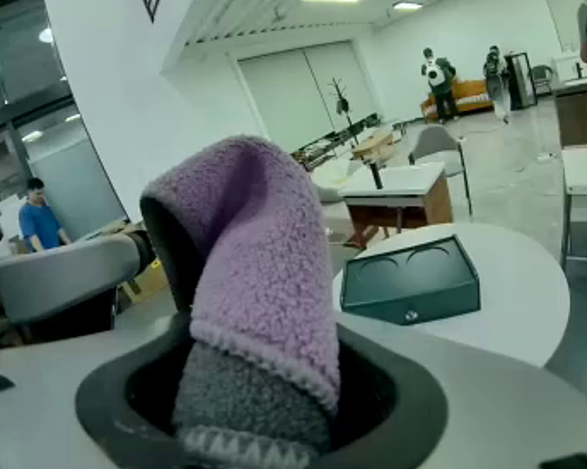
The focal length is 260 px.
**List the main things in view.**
Cloth, box, tables, chairs, people

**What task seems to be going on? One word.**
Grasping

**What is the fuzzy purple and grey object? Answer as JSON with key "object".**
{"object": "cloth"}

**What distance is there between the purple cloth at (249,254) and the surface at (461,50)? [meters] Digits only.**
6.25

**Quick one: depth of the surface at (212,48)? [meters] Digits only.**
3.14

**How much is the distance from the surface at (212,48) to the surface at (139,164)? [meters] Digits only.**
2.12

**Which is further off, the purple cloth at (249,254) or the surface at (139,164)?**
surface at (139,164)

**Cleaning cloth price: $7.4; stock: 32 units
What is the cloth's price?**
The cleaning cloth costs $7.4.

